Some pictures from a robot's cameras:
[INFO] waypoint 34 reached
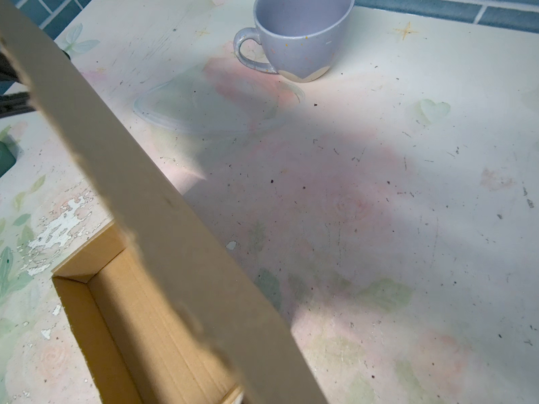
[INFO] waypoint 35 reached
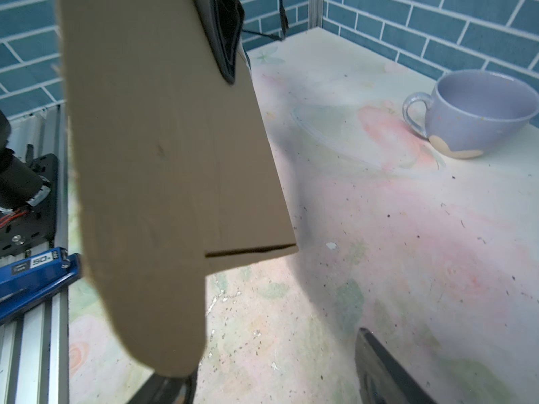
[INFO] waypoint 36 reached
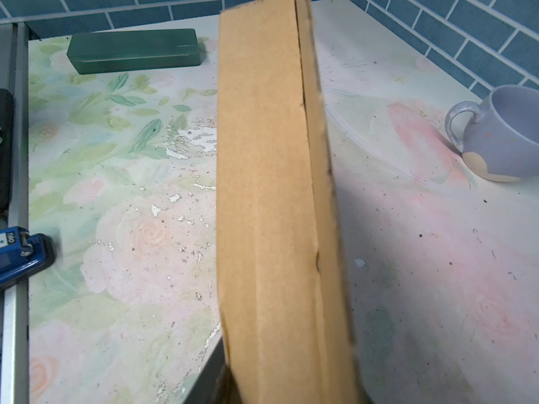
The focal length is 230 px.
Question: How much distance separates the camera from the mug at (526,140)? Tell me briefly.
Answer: 9.9 in from the camera.

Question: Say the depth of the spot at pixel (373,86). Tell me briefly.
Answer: It's about 16.7 in away.

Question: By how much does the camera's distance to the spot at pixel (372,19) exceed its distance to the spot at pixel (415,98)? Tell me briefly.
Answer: 6.1 in behind.

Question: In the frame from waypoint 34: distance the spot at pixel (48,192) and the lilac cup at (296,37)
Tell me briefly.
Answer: Just about 15.9 in.

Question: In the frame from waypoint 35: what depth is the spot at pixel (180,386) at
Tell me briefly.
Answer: That's 2.9 in.

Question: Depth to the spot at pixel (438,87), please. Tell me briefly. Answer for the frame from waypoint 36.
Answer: I'd estimate 17.2 in.

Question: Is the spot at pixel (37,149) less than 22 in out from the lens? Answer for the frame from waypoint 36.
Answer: yes

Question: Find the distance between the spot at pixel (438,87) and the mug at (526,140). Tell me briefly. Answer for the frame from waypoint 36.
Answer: About 9.3 in.

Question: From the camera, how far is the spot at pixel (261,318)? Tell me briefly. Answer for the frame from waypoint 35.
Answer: 9.5 in, roughly.

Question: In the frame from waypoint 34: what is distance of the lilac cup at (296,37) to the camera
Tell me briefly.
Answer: 10.1 in or so.

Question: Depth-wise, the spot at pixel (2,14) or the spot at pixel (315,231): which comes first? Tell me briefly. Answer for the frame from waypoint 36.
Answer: Going with the spot at pixel (315,231).

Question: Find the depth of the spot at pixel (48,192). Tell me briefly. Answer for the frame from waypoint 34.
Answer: The camera is 13.7 in from the spot at pixel (48,192).

